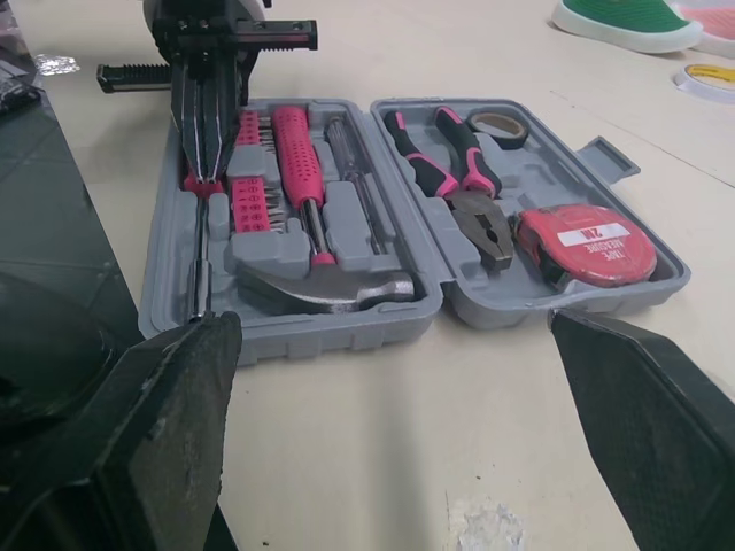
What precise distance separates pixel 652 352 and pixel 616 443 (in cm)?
1.8

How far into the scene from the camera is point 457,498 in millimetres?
160

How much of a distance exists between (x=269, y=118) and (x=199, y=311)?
16.5cm

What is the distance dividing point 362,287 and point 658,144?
319 millimetres

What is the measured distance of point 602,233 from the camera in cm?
23.6

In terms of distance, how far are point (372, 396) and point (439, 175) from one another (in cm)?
14.1

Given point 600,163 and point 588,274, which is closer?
point 588,274

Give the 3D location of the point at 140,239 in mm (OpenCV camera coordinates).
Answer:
(-118, -18, 233)

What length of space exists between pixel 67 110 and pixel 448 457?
342mm

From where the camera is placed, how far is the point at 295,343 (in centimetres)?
18.3

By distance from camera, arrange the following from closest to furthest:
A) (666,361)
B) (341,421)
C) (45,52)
(666,361) < (341,421) < (45,52)

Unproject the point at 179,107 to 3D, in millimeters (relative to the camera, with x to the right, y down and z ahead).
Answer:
(-101, -89, 242)

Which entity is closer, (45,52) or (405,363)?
(405,363)

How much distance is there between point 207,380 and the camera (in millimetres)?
77

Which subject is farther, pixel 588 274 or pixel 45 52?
pixel 45 52

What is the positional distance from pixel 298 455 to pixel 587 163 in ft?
0.828

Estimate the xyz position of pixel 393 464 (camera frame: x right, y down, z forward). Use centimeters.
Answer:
(0.9, 7.1, 16.7)

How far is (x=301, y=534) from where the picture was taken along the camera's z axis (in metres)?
0.148

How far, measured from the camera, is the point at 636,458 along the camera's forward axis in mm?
70

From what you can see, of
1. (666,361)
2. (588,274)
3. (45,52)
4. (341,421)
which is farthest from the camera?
(45,52)

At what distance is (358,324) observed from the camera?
0.186 meters

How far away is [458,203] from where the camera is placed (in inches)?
9.99

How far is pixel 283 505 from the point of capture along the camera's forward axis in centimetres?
15.4
